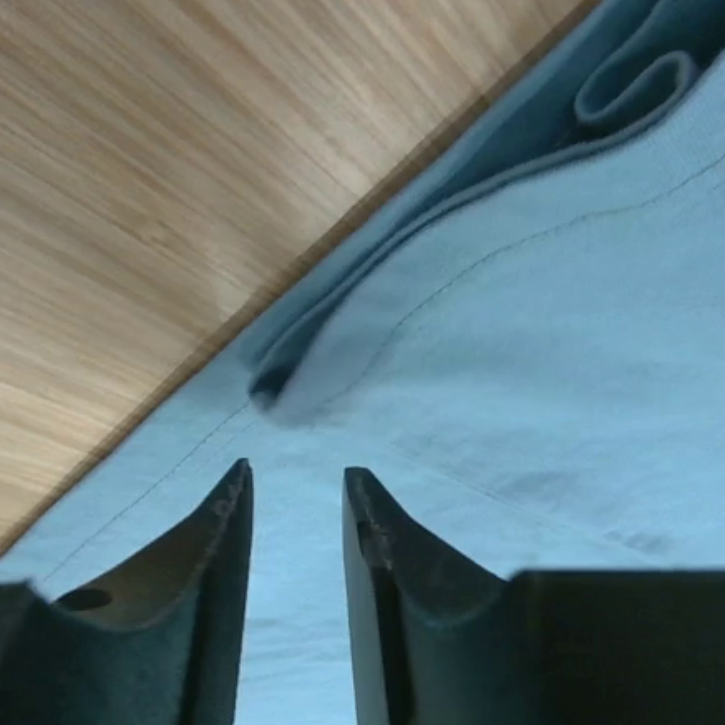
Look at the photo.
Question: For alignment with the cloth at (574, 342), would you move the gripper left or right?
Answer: From what I can see, right.

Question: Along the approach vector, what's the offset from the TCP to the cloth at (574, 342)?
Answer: Still 3.6 cm.

